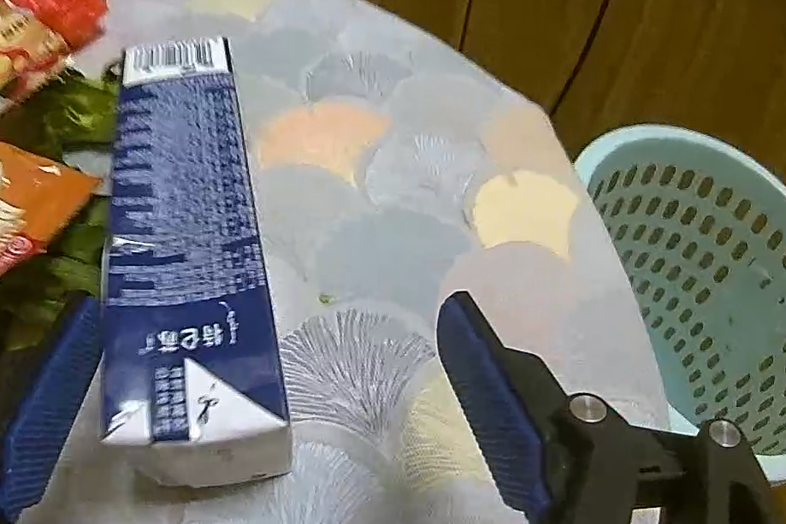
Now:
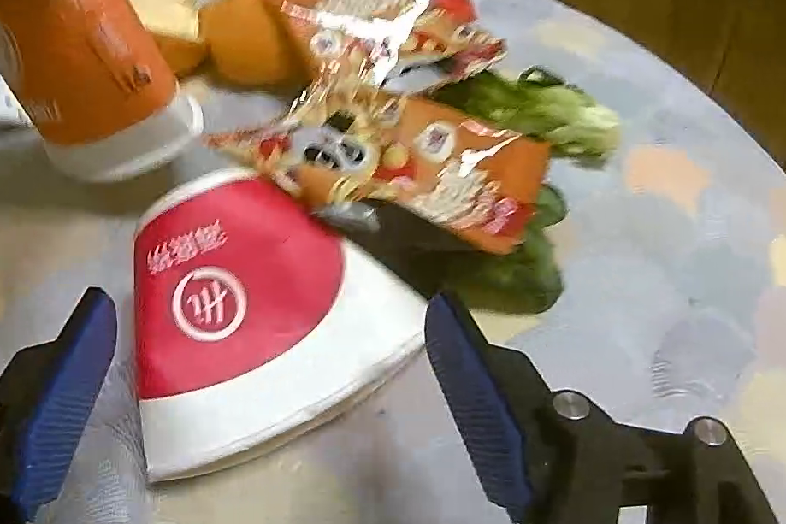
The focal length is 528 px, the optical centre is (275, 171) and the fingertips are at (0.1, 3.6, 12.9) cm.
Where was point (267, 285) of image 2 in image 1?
out of view
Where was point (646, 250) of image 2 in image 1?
[268, 239]
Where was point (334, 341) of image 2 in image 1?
out of view
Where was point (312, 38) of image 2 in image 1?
out of view
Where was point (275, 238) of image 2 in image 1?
out of view
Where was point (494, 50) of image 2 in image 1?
[54, 60]
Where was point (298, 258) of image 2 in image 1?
out of view
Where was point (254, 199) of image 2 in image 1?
out of view
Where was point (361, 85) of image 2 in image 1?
out of view
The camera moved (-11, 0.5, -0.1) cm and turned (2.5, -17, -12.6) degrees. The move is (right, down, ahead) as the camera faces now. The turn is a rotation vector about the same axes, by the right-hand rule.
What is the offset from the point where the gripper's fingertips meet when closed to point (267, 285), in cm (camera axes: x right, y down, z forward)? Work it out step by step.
Same point in image 1: out of view, so can't triangulate
Estimated depth ~ 14.3 cm
Right of the camera = (x - centre x) * depth / focal length = (267 - 275) * 14.3 / 528 = -0.2 cm
Down from the camera = (y - centre y) * depth / focal length = (285 - 171) * 14.3 / 528 = 3.1 cm
Offset = (right, down, depth) - fingertips = (-0.2, 3.1, 14.3) - (0.1, 3.6, 12.9) = (-0.3, -0.5, 1.4) cm
If I closed now, would that point be between the fingertips? maybe
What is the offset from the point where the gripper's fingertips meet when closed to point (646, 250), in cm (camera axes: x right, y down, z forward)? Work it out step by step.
Same point in image 1: (268, 239)
Lens distortion: too large to triangulate
Estimated depth ~ 18.0 cm
Right of the camera ~ 15.6 cm
Down from the camera ~ 3.3 cm
Offset = (right, down, depth) - fingertips = (15.6, 3.3, 18.0) - (0.1, 3.6, 12.9) = (15.5, -0.3, 5.1) cm
If I closed now, would that point be between the fingertips? no
